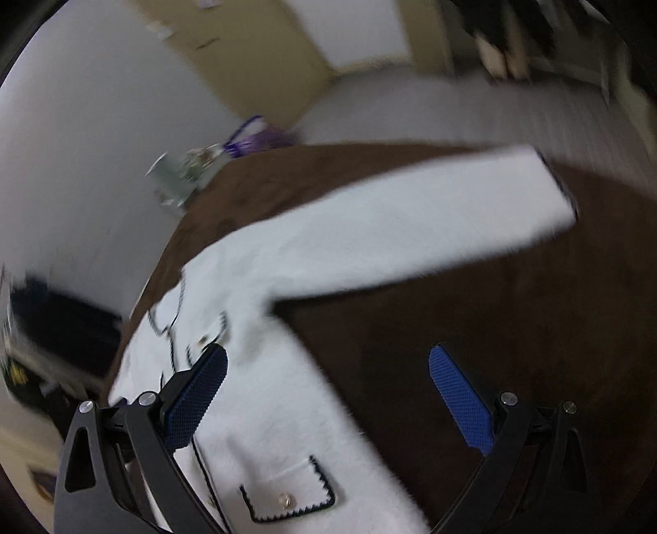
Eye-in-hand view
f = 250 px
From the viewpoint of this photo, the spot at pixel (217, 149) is 50.6 inches away.
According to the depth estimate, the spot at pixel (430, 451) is 6.3 inches from the camera.
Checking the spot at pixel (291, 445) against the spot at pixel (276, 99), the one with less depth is the spot at pixel (291, 445).
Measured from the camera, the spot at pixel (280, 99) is 63.9 inches away.
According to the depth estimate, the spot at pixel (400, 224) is 10.8 inches from the camera.
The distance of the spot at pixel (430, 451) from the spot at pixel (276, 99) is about 83.4 inches.
